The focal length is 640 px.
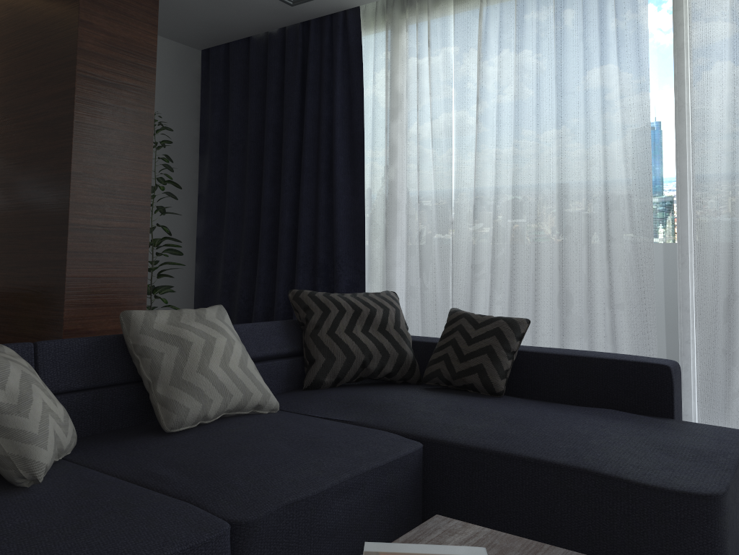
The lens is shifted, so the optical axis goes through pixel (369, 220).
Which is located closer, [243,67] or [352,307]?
[352,307]

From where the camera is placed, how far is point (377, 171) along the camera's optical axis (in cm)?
412

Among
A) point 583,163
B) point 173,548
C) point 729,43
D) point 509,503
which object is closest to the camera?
point 173,548

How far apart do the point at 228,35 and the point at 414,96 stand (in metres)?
1.63

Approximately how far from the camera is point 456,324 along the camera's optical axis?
9.61ft

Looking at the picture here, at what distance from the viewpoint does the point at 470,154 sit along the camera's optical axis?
12.4 feet

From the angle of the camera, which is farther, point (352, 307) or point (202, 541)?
point (352, 307)

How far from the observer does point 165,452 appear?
1831mm

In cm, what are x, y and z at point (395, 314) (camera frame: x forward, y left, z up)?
(307, -13, -45)

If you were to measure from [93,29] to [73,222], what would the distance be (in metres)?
0.97

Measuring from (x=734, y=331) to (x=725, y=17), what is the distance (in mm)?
1455

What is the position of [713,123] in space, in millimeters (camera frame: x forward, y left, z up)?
(2978, -1606, 454)

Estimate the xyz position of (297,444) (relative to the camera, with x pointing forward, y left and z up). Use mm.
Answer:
(1946, 219, -684)

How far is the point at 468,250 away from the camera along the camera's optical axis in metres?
3.74

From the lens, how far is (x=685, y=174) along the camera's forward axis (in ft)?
10.3

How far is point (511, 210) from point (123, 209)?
2077 millimetres

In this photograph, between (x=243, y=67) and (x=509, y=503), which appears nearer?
(x=509, y=503)

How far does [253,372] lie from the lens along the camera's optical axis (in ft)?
7.67

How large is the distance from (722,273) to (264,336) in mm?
2092

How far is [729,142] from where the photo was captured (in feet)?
9.48

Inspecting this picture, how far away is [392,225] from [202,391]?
2.09 meters

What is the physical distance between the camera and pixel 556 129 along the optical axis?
3.43 metres

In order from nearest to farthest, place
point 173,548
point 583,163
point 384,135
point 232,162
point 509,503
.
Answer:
point 173,548
point 509,503
point 583,163
point 384,135
point 232,162
